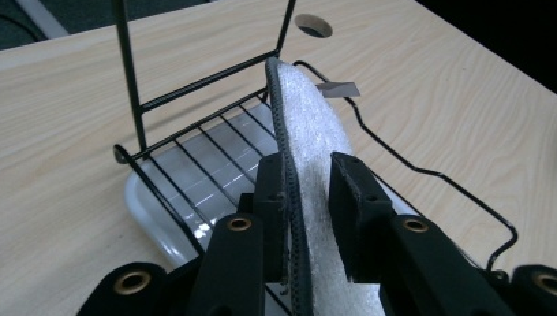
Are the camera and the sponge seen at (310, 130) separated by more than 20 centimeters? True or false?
false
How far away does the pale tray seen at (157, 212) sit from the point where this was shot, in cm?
16.0 centimeters
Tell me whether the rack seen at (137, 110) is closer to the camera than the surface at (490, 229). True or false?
true
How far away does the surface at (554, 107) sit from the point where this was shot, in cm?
40.9 centimeters
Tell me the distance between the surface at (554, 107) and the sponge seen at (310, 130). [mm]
476 millimeters
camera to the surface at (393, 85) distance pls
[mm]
334 millimeters
